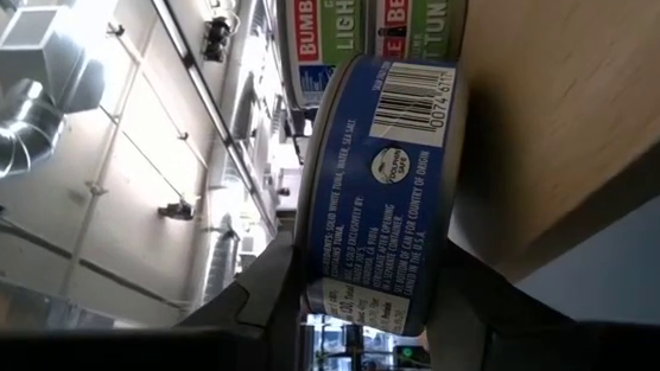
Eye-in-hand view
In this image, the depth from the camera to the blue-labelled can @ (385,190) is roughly 9.3 cm.
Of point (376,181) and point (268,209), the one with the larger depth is point (268,209).
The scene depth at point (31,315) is 202.1 cm.
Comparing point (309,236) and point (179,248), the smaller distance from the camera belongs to point (309,236).
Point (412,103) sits 9.8 cm from the camera.
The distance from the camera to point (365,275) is 9.8 cm.
